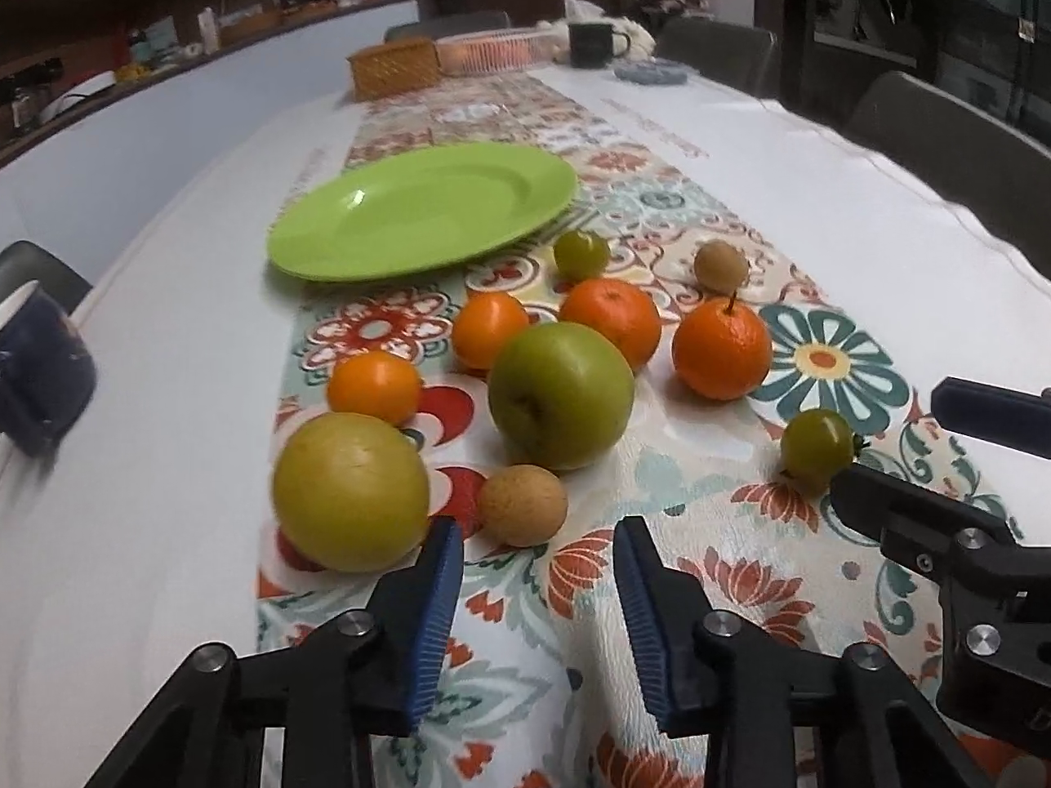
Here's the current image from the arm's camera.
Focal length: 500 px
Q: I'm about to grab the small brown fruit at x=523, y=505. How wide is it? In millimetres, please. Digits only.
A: 28
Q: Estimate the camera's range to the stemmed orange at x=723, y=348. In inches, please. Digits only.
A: 7
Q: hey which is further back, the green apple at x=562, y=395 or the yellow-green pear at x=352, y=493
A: green apple
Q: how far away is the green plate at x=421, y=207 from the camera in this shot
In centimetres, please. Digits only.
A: 34
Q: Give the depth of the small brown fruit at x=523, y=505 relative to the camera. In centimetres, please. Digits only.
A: 15
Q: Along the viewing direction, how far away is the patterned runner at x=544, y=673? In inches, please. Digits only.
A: 5
